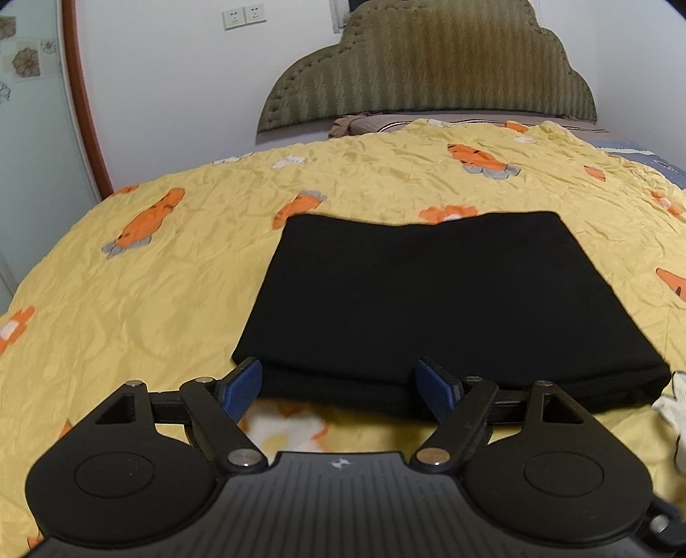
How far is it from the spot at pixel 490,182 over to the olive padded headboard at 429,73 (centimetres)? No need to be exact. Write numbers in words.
one hundred ten centimetres
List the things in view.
A black gripper, black folded cloth, a yellow patterned sheet on a bed, a padded headboard and wall switches or sockets.
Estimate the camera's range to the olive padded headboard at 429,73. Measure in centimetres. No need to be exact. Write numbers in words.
one hundred seventeen centimetres
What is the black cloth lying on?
The yellow bed sheet.
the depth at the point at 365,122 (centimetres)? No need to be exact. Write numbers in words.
one hundred twelve centimetres
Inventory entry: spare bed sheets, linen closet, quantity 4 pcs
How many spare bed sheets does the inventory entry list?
The entry lists 4 pcs.
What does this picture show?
A wrist or gripper camera view of a bed with a patterned sheet and a piece of black folded fabric lying on it, with gripper jaws in the foreground.
